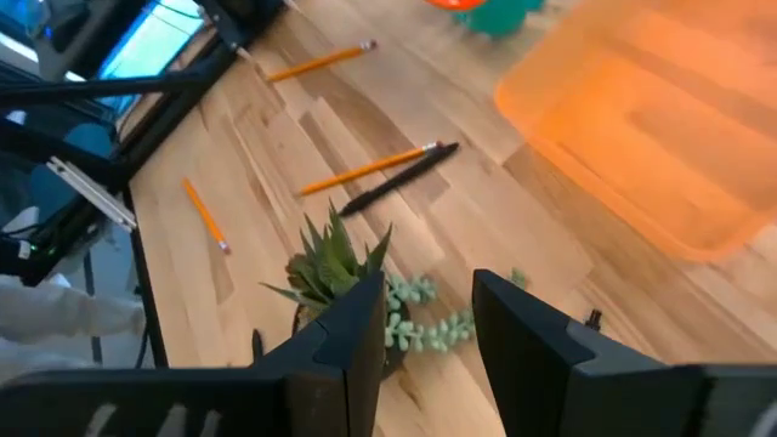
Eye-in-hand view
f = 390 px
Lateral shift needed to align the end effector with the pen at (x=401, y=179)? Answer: 0.6 cm left
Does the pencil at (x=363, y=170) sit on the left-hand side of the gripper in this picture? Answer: Yes
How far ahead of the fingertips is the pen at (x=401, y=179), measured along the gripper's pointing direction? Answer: 28.9 cm
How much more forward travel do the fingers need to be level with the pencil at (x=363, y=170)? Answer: 31.9 cm
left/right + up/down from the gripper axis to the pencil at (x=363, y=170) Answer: 4.6 cm left, then 4.4 cm down
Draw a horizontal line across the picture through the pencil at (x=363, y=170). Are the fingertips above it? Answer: No
